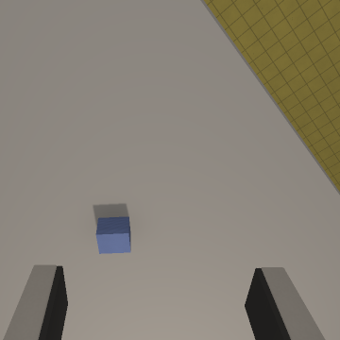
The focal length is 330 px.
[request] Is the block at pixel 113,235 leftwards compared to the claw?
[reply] yes
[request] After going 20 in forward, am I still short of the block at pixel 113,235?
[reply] no
